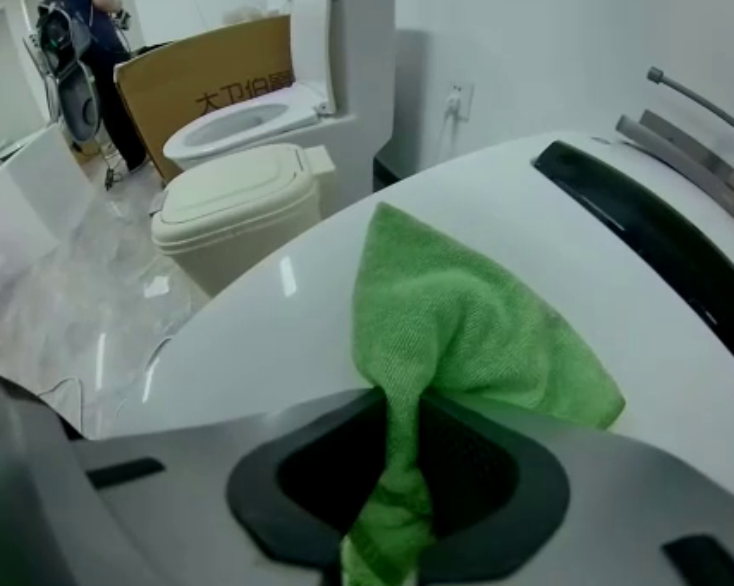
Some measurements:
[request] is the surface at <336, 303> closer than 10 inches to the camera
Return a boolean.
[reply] true
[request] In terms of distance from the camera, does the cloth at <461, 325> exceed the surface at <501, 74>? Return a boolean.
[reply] false
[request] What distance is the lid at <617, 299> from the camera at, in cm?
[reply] About 11.4 centimetres from the camera.
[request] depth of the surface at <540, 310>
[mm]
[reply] The depth is 104 millimetres.
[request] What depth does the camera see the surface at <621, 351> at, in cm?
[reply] About 10.1 centimetres from the camera.
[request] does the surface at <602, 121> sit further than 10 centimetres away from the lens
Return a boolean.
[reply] true
